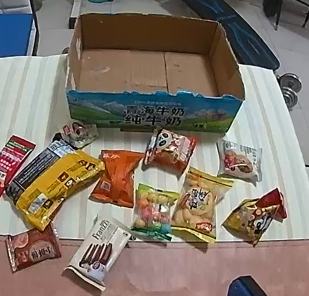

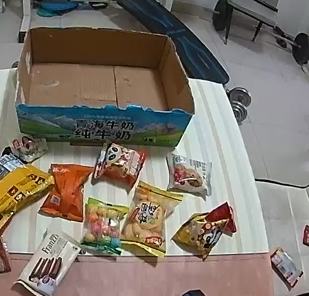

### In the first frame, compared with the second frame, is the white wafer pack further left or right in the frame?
right

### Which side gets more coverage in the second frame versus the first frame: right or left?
right

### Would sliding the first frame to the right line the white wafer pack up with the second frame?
no

